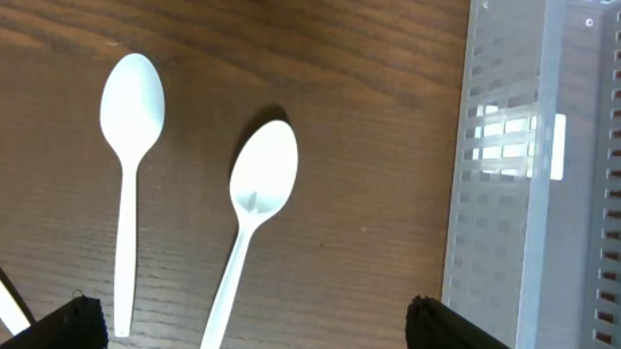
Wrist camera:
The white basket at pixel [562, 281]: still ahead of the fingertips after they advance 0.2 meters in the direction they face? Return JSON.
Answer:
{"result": false}
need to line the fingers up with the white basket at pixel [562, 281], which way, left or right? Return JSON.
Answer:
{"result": "right"}
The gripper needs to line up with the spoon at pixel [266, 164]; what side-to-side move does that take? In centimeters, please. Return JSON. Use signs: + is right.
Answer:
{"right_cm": 1.0}
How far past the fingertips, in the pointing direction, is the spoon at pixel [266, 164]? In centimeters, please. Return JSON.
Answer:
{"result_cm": 16.8}
